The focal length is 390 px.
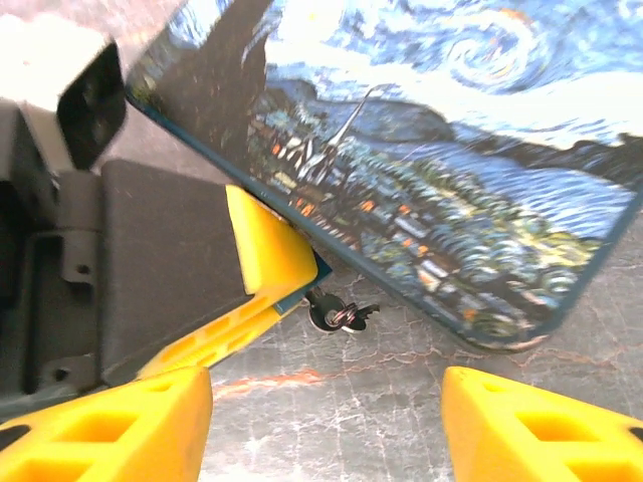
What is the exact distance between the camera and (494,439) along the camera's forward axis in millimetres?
67

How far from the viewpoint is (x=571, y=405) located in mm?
71

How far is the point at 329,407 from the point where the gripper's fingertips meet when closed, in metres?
0.081

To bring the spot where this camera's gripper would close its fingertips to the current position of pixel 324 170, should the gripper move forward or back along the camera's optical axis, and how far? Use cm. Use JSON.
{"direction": "forward", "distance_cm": 2.2}

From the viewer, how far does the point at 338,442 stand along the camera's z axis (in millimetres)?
160

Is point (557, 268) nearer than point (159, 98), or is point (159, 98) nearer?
point (557, 268)

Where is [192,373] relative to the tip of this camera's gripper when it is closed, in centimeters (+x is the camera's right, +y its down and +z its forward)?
(-2.9, -0.6, -0.8)

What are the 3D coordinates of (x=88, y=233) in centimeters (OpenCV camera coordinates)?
(-6.2, -0.1, 10.2)

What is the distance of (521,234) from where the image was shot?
102 millimetres

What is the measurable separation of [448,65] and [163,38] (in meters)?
0.113

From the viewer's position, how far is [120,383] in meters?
0.092

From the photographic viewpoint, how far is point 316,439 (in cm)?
16.3

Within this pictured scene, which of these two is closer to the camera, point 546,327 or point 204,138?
point 546,327

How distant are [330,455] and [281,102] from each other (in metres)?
0.138

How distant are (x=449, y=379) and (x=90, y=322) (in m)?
0.088

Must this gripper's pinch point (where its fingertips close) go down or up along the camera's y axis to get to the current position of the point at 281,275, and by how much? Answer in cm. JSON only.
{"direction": "up", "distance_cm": 2.4}

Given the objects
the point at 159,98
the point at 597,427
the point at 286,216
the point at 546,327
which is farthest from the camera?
the point at 159,98

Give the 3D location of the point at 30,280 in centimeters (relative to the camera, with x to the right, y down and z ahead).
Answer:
(-7.1, 1.0, 9.4)

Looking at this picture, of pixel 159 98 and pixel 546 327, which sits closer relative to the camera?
pixel 546 327

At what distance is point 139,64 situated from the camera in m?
0.156

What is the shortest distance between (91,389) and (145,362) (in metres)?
0.012

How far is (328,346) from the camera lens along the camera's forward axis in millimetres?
174

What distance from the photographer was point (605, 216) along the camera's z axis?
0.100m

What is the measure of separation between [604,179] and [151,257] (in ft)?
0.391

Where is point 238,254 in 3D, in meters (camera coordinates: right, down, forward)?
(-0.024, 0.005, 0.108)

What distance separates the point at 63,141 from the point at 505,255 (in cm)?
14.0

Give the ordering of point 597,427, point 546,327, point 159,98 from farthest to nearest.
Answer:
1. point 159,98
2. point 546,327
3. point 597,427
